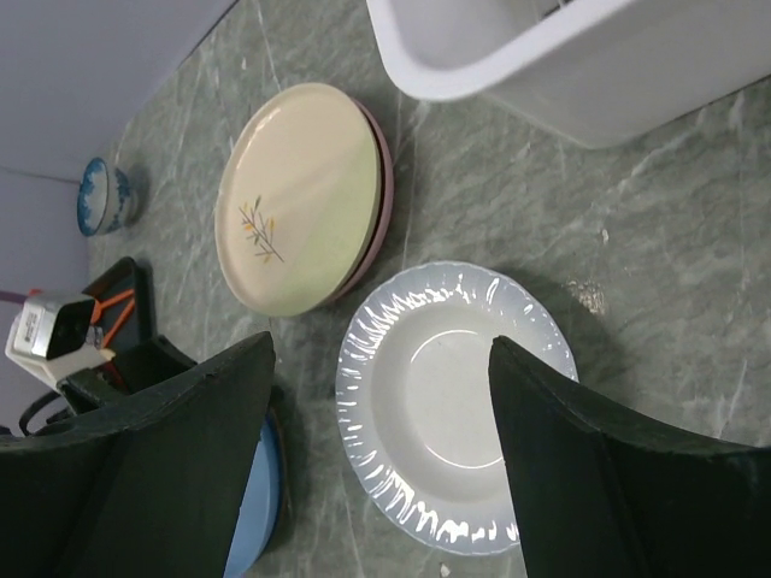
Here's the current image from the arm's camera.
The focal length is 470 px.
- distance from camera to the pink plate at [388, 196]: 14.7 inches.
